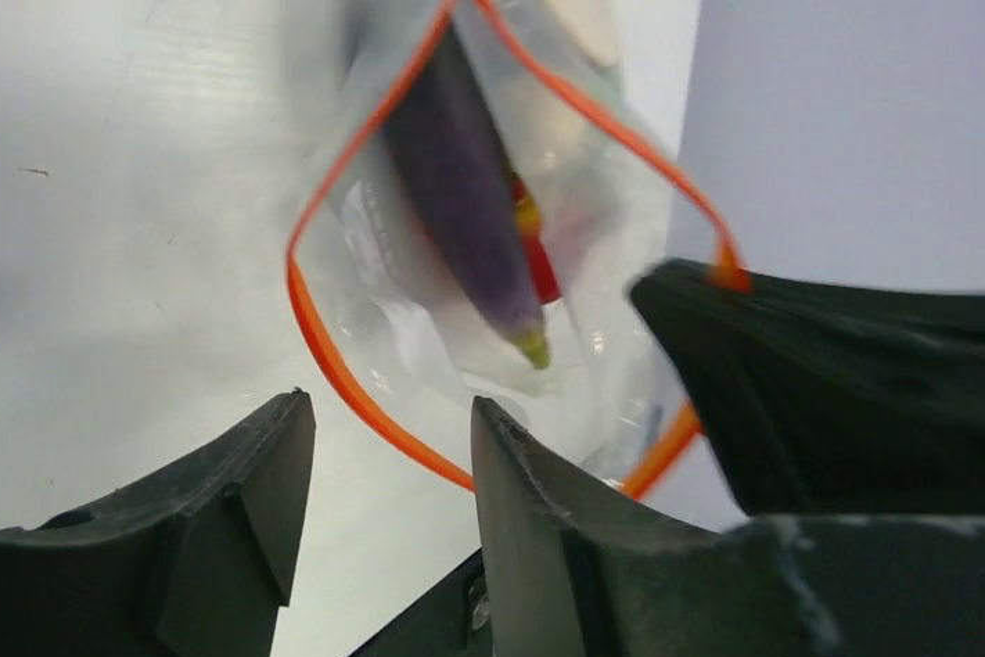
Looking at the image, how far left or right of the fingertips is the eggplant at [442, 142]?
Just about 1.8 cm to the right.

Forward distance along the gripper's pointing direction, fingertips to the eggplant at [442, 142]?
It's 15.8 cm.

